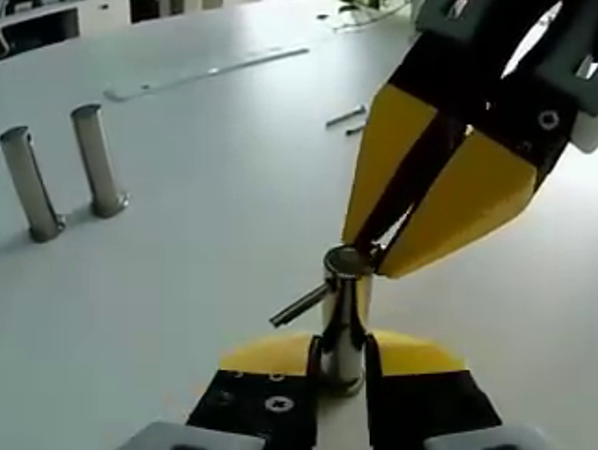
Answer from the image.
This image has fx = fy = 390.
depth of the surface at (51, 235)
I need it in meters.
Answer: roughly 0.203 meters
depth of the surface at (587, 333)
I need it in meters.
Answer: roughly 0.143 meters
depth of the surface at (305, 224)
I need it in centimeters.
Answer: roughly 21.8 centimeters
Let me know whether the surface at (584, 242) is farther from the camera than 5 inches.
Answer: yes
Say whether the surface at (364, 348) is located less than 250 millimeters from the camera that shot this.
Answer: yes
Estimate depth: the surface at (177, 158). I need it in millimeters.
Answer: roughly 278 millimeters
